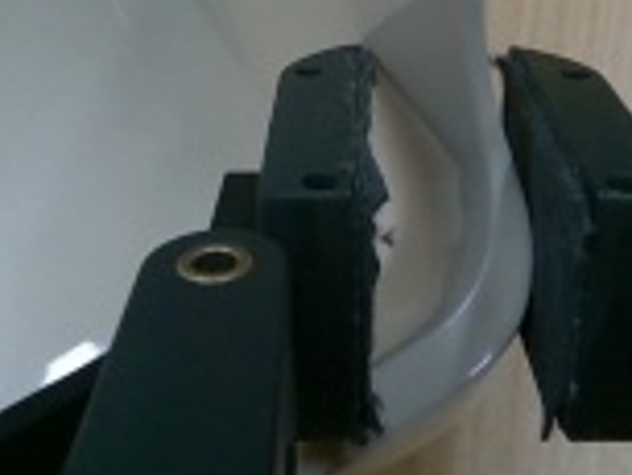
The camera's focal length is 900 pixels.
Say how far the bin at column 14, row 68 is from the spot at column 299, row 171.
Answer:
0.125 meters
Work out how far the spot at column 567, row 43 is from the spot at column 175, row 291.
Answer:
0.122 meters
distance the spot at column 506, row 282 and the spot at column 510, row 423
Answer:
0.052 meters
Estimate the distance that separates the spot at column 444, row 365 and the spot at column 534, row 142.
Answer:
0.025 meters
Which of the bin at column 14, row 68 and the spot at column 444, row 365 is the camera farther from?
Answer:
the bin at column 14, row 68
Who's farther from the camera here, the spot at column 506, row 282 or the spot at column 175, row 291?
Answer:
the spot at column 506, row 282
